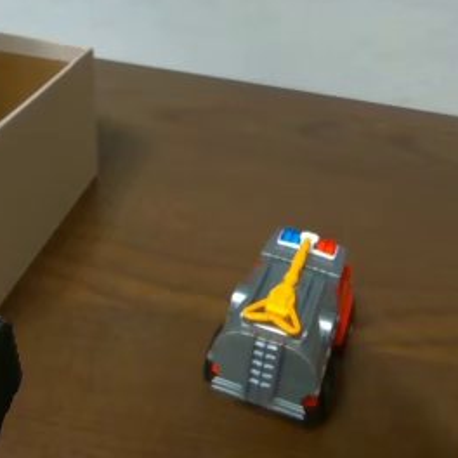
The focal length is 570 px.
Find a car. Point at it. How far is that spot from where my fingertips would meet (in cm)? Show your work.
Where the fingertips would meet: at (274, 367), depth ~ 9.5 cm
Car: at (283, 335), depth ~ 23.8 cm
Ahead = object depth - fingertip depth = 23.8 - 9.5 = 14.3 cm
Right of the fingertips ~ 0.3 cm
Down from the fingertips ~ 3.9 cm
Total distance = sqrt(ahead**2 + right**2 + down**2) = sqrt(14.3**2 + 0.3**2 + 3.9**2) = 14.8 cm
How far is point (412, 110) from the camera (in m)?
0.610
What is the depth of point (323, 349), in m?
0.250
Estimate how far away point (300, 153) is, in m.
0.500
